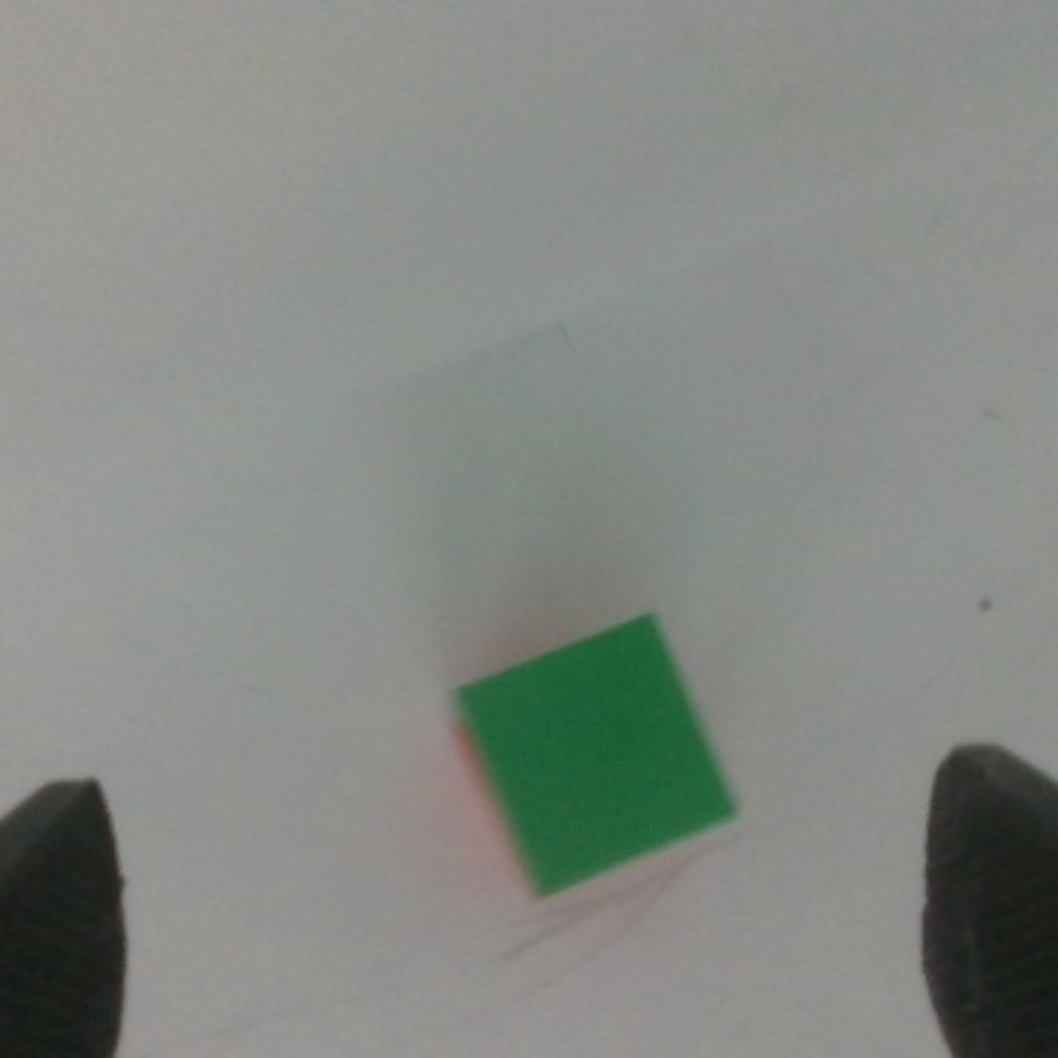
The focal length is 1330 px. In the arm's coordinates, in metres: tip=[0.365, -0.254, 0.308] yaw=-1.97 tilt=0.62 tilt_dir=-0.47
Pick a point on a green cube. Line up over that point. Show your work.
Green cube: pixel (598, 747)
Spot straight below the gripper: (483, 853)
Error right in the picture ≈ 0.023 m
Error up in the picture ≈ 0.020 m
Picture right, in the arm's axes = (cos(yaw), sin(yaw)) = (cos(-1.97), sin(-1.97)) = (-0.389, -0.921)
Picture up, in the arm's axes = (-sin(yaw), cos(yaw)) = (0.921, -0.389)
Move = error right × picture right + error up × picture up = 0.023 × (-0.389, -0.921) + 0.020 × (0.921, -0.389) = (0.009, -0.029) m
Goal = tip + move = (0.365, -0.254) + (0.009, -0.029) = (0.374, -0.283) m
Distance to move = √(0.009² + (-0.029)²) = 0.030 m
Lined up to begin with (within 0.02 m)? 0.030 ≥ 0.02, so no
